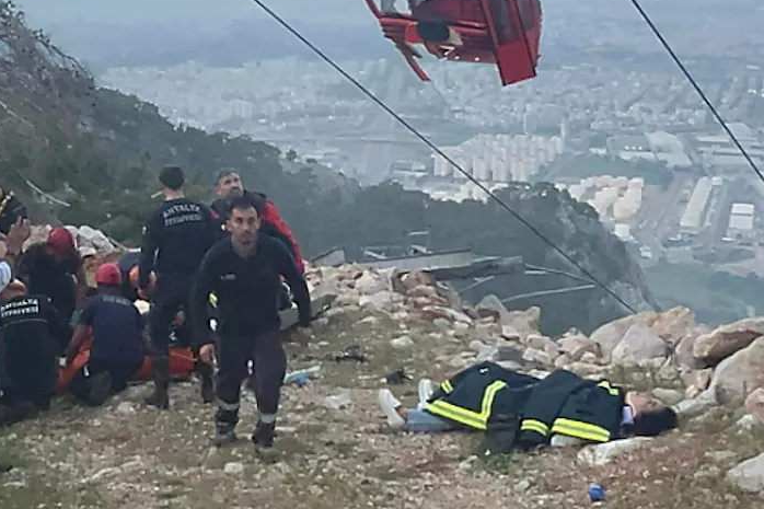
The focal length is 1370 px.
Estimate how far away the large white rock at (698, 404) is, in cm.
864.8
